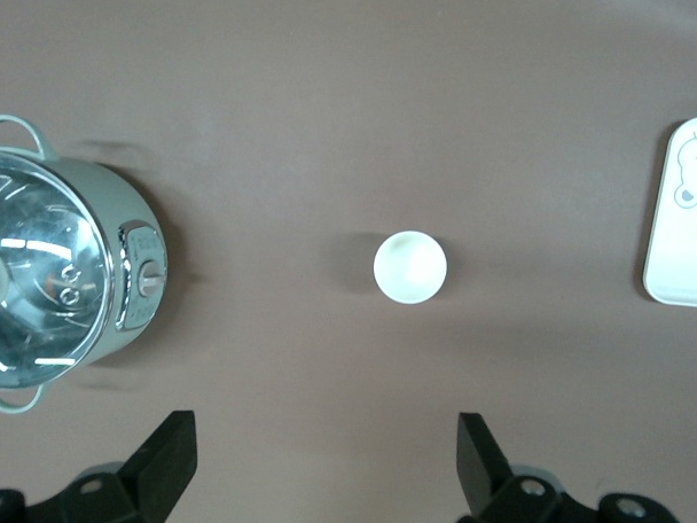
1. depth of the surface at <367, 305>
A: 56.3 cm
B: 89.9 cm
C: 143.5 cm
A
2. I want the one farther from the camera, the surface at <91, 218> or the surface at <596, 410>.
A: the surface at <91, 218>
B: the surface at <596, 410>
B
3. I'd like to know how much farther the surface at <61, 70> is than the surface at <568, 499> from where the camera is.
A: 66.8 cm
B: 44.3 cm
B
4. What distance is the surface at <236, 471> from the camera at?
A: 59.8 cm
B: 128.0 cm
A
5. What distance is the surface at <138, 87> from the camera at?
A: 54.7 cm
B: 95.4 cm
A
